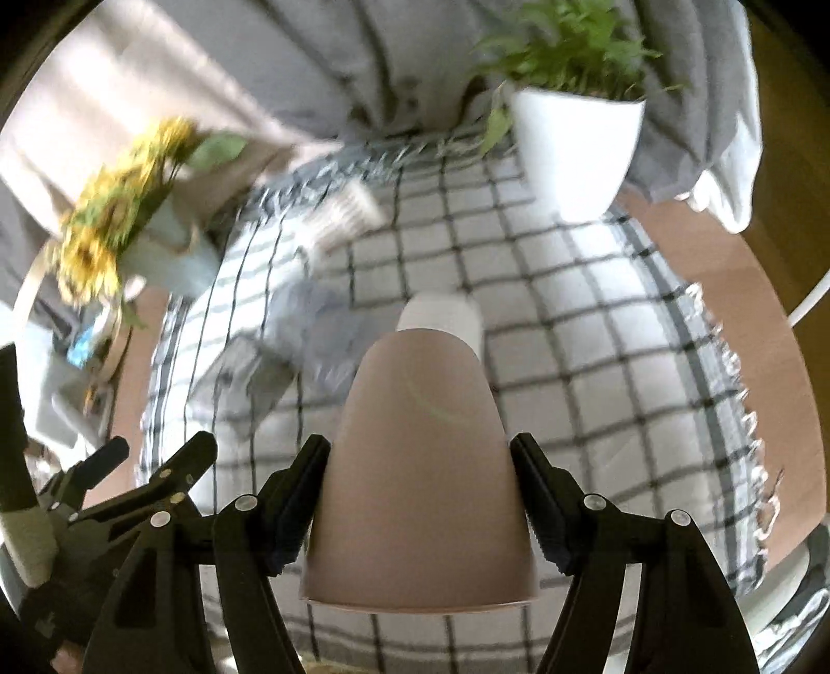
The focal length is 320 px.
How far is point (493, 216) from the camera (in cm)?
33.2
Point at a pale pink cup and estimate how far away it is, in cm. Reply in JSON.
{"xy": [420, 466], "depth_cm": 8.5}
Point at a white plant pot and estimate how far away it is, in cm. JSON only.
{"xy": [576, 155], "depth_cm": 22.5}
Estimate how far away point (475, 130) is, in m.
0.370
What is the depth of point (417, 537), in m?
0.071
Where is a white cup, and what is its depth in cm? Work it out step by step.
Position in the image: (441, 316)
Edge pixels: (407, 302), (482, 335)
Apparent span = √((482 - 407)² + (335 - 302)²) = 82 px
True span ≈ 6.2 cm
Depth = focal length · true span / apparent span = 320 · 6.2 / 82 = 24.2 cm
